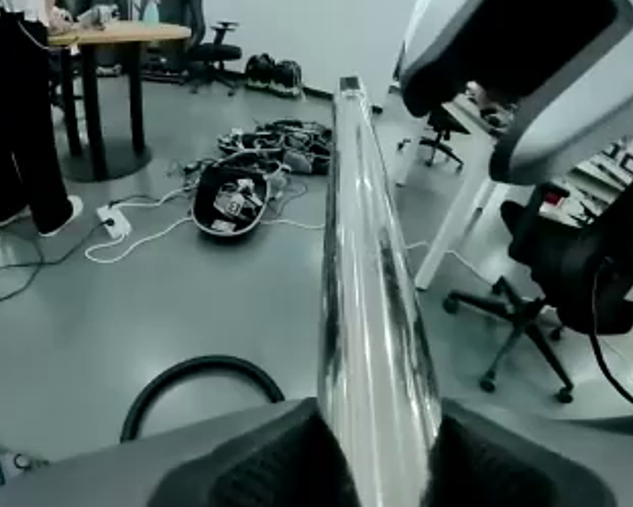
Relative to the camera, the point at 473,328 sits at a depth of 122.5 cm.
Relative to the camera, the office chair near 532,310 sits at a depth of 106.2 cm.
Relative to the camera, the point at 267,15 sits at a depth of 317.7 cm.
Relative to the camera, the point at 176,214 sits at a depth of 146.3 cm.
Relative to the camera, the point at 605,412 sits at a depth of 92.9 cm.
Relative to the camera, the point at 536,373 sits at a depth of 106.8 cm.
